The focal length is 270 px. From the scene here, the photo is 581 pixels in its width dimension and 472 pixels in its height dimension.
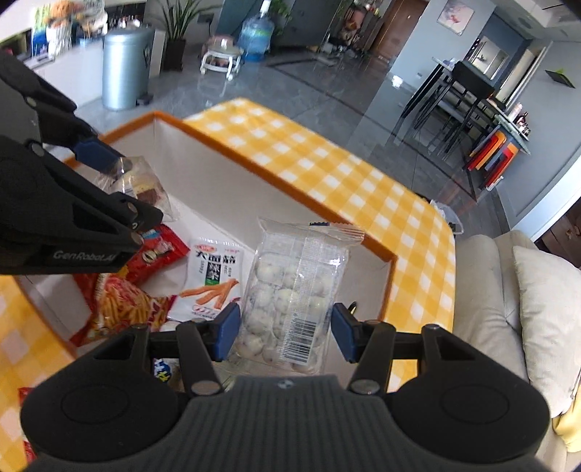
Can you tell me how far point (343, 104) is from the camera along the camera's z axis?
6.153 ft

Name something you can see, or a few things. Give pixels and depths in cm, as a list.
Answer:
- snack packs [214, 280]: 24.7 cm

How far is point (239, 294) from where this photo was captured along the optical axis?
0.790 feet

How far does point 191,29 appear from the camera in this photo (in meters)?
1.43

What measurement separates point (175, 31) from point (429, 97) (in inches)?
104.41

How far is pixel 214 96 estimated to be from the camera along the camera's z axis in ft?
4.26

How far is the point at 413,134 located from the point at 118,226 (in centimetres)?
250.8

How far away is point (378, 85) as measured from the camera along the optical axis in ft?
9.00

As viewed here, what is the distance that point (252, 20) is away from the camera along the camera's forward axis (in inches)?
62.03

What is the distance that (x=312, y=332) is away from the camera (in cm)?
13.0

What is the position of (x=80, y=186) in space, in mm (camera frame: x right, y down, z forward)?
(-82, -23, 83)

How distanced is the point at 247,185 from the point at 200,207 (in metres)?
0.08

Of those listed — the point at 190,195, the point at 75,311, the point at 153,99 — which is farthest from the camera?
the point at 153,99

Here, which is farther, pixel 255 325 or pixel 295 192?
pixel 295 192

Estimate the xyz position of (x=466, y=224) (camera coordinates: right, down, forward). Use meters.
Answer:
(1.184, -0.131, 1.518)

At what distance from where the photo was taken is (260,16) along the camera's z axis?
5.153 ft

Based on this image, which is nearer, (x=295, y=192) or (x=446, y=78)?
(x=295, y=192)
